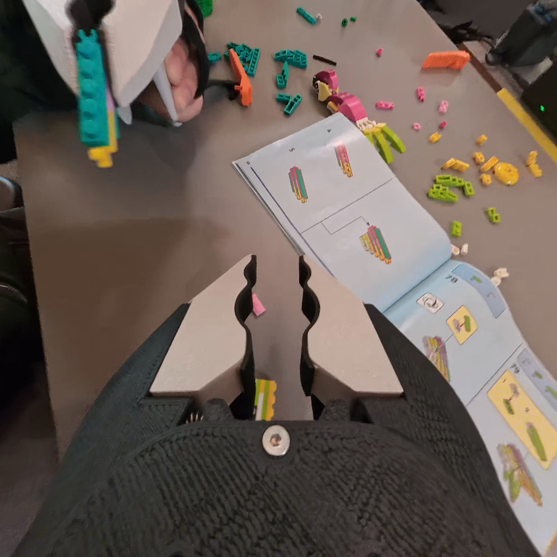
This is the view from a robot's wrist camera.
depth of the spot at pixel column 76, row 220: 19 centimeters
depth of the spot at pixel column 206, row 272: 19 centimeters
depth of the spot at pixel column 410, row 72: 32 centimeters
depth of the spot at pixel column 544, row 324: 22 centimeters
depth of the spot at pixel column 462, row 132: 30 centimeters
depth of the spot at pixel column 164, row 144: 22 centimeters
